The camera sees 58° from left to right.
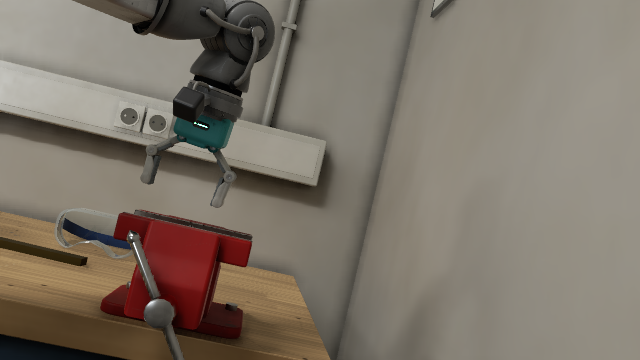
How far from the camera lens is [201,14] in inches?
22.74

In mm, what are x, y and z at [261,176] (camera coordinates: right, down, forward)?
(-141, -8, 1387)

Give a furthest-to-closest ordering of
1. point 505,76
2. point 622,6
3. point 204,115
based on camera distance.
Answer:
point 505,76 > point 204,115 > point 622,6

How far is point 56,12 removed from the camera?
1.338 meters

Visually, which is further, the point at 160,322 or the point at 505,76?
the point at 505,76

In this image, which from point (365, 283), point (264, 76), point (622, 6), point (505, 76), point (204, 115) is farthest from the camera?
point (264, 76)

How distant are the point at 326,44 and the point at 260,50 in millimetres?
808

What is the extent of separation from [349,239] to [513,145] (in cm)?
75.7

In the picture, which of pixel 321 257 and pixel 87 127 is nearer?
pixel 87 127

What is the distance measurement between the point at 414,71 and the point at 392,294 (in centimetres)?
53.0

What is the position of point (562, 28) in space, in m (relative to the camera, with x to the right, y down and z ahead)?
(0.270, -0.169, 0.640)

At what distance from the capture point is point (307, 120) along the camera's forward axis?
140.1 centimetres

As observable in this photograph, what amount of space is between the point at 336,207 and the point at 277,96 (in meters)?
0.306

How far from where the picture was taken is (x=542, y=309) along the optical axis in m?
0.544

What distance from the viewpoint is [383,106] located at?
1.423 meters

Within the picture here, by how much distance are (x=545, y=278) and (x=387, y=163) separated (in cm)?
82.0

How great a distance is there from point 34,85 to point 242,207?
53.6 centimetres

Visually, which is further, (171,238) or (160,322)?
(171,238)

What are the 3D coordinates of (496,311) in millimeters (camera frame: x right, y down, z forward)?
(195, 145, 635)

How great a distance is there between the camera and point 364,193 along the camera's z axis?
1.415 meters

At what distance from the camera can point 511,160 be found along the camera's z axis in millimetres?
689

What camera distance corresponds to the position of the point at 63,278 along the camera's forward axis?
0.795 meters

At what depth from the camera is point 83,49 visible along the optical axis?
134.4 centimetres
